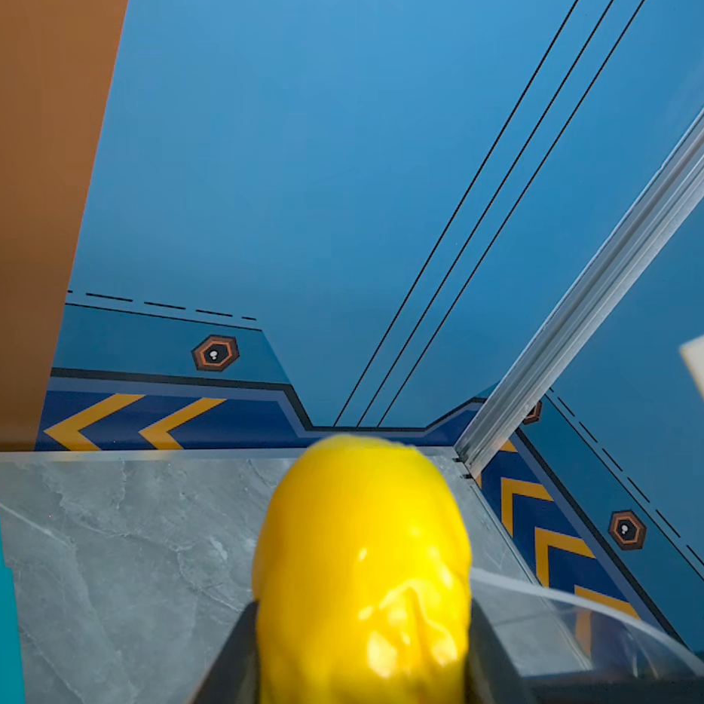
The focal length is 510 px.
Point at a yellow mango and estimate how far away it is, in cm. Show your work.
Pixel: (361, 557)
Edge pixels: (257, 618), (469, 618)
Apparent size = 469 - 257 = 212 px
True size: about 3.3 cm
Distance from the camera = focal length * true size / apparent size = 510 * 3.3 / 212 = 7.9 cm
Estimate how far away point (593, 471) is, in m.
0.671
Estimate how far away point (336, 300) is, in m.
0.522
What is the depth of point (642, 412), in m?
0.629
